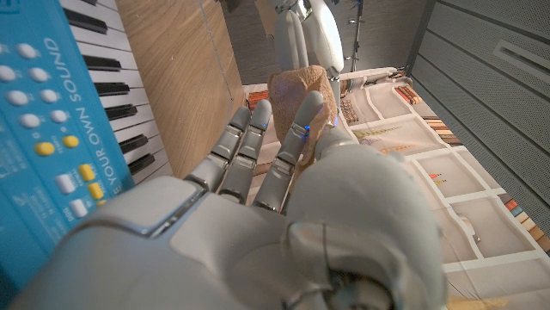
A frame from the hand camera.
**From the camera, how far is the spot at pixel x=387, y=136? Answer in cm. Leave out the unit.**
81.2

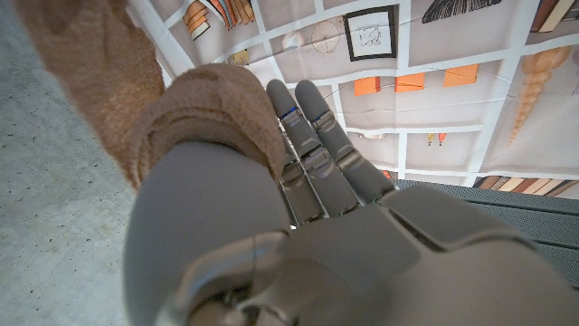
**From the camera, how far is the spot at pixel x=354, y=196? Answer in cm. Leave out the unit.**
10.7

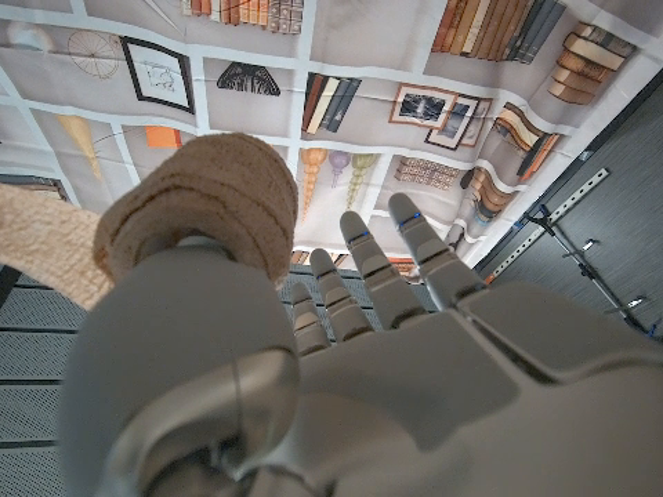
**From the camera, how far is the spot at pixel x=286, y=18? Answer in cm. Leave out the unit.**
50.5

